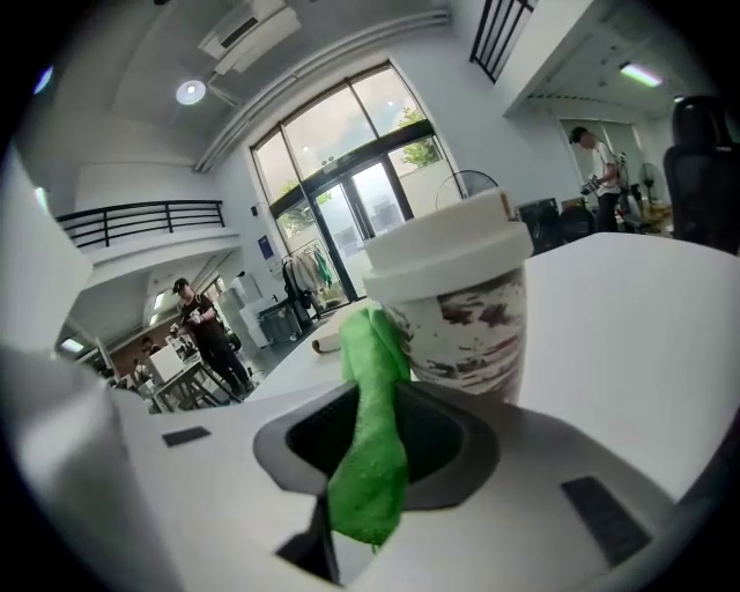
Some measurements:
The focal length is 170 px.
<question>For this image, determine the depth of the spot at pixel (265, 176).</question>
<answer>10.2 feet</answer>
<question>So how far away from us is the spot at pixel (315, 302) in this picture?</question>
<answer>12.6 feet</answer>
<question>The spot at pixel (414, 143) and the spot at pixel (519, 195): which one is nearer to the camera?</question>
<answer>the spot at pixel (519, 195)</answer>
